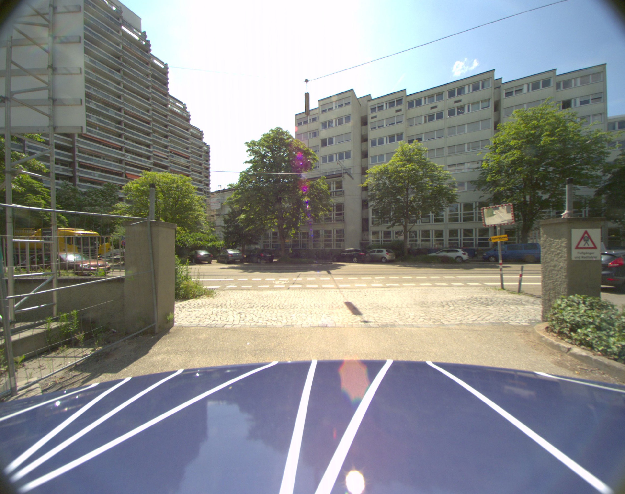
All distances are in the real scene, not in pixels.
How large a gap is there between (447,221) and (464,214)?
5460mm

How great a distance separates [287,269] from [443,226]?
27.2m

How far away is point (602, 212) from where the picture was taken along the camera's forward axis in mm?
24852

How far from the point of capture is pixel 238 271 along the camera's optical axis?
15.9m

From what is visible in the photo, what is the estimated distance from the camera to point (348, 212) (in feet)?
104

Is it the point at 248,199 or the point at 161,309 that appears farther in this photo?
the point at 248,199

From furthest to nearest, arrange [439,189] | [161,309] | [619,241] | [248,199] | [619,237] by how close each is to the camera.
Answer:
[619,241], [619,237], [248,199], [439,189], [161,309]

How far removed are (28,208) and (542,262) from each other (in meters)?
41.1

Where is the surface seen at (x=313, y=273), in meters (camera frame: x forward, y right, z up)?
(14.28, 0.12, -1.69)

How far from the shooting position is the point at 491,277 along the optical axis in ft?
39.0

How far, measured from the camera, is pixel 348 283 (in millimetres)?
10712

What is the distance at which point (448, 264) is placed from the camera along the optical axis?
67.6ft

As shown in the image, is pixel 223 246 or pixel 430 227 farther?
pixel 430 227

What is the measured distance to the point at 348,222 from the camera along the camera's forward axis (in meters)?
31.5

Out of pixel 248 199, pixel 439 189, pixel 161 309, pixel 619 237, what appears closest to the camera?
pixel 161 309

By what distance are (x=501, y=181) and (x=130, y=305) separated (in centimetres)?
3723

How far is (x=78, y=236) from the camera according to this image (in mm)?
22487

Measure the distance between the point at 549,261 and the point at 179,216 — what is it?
31109 millimetres

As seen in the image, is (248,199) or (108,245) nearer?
(108,245)

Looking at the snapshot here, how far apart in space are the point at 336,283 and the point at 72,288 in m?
8.62

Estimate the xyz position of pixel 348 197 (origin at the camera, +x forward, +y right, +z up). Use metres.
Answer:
(31.31, 5.10, 6.96)

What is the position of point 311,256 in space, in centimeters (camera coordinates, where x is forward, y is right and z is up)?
(3221, -3, -138)

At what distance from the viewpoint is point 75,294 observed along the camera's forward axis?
3879mm
